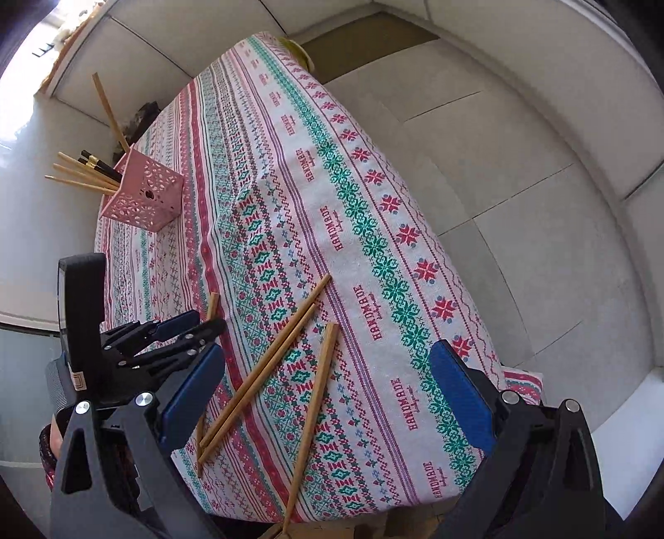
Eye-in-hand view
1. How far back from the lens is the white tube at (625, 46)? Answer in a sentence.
I'd need a view that shows the white tube, and this one doesn't.
2. Estimate how far pixel (411, 199) lies from pixel (286, 175) in the physical scene. Tell me briefly.
Straight line: 118mm.
3. depth from camera for pixel (148, 164)
Tell me briefly.
Around 249mm.
4. Give a pixel on the patterned worktop, and its distance along the optical axis in mm.
(290, 166), 230mm
